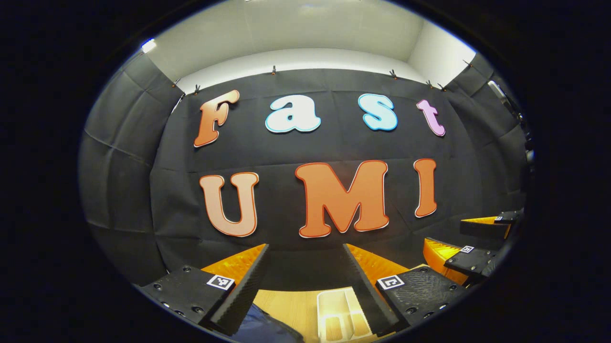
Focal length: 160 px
Any idea how far the surface at (x=387, y=204) is from the surface at (x=349, y=232) in inches?
7.8
Give the depth of the surface at (x=312, y=191) relative to the camera. Use inches.
21.7
Guess how far the surface at (x=365, y=165) is from the lens. Use inches.
22.2
how far between the surface at (x=365, y=165) and the surface at (x=255, y=235)
Use inches.
21.1
What's the depth to the surface at (x=264, y=134) in inches?
23.3
For this image, is the surface at (x=349, y=232) less than 30 in away from the camera? (Y/N)
Y
